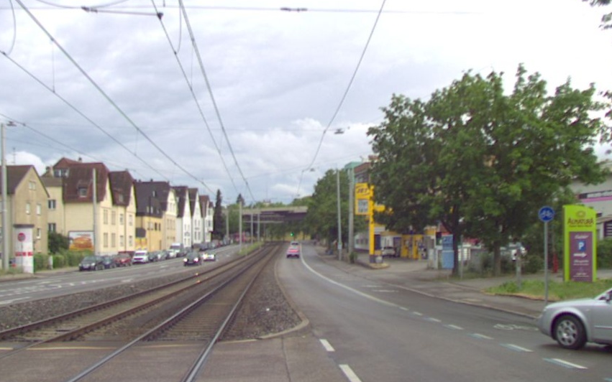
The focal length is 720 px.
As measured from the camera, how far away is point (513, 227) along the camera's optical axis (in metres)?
43.3

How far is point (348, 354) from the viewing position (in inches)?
422

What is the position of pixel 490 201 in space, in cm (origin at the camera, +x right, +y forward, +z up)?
(982, 3987, -61)

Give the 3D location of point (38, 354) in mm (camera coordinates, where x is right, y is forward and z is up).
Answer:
(-3983, 10223, -2360)

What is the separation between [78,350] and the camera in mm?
10730

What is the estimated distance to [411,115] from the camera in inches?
1747

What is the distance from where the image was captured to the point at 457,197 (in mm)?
42549

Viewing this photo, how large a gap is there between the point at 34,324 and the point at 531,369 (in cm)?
1180

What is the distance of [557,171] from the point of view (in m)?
42.6

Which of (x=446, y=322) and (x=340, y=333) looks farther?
(x=446, y=322)

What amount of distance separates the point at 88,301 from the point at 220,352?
15993 millimetres

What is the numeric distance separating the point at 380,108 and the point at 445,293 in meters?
16.9

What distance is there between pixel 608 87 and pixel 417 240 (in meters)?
62.6

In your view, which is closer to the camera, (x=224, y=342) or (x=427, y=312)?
(x=224, y=342)

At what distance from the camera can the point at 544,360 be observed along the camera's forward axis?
1051cm

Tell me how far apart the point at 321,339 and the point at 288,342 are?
807 millimetres

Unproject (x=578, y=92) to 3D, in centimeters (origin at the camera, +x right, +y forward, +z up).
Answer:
(1449, 4061, 503)

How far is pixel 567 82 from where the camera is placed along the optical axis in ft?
138

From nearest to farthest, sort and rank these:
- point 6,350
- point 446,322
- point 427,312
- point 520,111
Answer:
point 6,350, point 446,322, point 427,312, point 520,111

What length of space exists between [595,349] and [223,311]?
11520 mm

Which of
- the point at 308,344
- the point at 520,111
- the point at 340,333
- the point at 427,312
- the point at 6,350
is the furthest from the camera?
the point at 520,111

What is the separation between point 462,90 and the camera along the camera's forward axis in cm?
4470

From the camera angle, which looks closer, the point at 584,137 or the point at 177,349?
the point at 177,349
